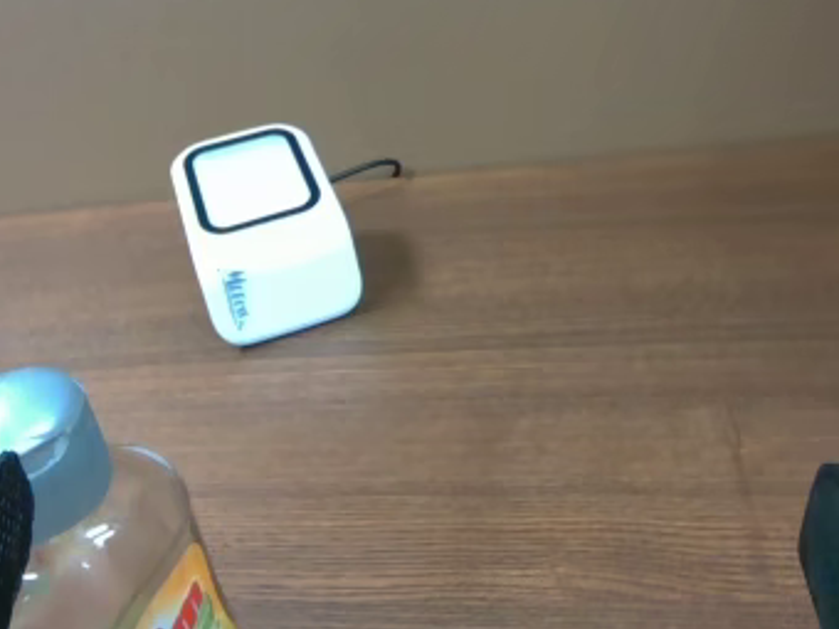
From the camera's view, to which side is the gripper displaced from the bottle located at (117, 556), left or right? right
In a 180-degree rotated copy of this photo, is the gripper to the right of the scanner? no
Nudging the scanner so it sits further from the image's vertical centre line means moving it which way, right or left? left
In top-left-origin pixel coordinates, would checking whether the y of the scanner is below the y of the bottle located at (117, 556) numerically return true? yes
